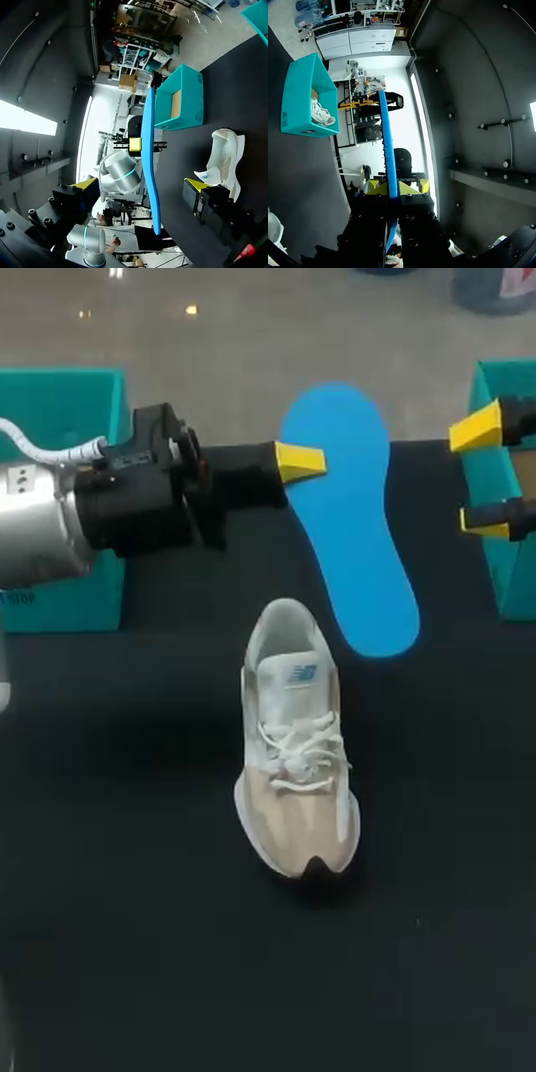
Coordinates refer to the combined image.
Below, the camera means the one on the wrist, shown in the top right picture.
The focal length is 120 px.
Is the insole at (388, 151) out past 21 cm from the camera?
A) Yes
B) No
B
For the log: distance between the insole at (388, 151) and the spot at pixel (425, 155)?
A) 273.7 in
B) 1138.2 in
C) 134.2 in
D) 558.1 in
C
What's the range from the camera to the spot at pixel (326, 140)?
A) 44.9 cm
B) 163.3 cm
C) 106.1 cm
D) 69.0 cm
D
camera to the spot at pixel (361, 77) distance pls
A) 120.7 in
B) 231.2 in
A
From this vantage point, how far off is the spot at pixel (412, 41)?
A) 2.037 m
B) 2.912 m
B
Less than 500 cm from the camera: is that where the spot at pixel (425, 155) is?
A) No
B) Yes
B
